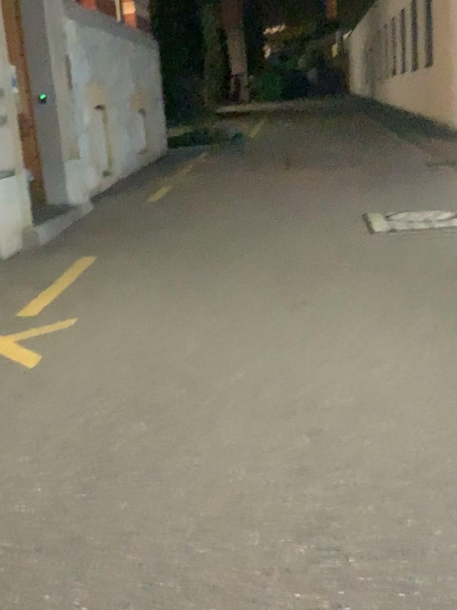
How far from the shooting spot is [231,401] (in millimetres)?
4000

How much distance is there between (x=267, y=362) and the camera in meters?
4.49

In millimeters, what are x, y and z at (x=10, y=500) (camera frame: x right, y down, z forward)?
(-823, 740, 3145)

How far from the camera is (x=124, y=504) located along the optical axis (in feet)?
10.1

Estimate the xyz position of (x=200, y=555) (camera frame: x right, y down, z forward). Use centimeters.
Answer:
(-9, 81, 272)

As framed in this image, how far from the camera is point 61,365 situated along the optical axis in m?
4.55

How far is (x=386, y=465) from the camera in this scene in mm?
3307

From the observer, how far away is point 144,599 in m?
2.50

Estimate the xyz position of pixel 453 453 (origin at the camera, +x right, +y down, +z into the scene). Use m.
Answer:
(0.88, 0.58, 3.37)

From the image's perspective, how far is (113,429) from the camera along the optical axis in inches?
148

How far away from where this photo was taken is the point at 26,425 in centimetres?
382

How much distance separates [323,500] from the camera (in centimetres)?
305
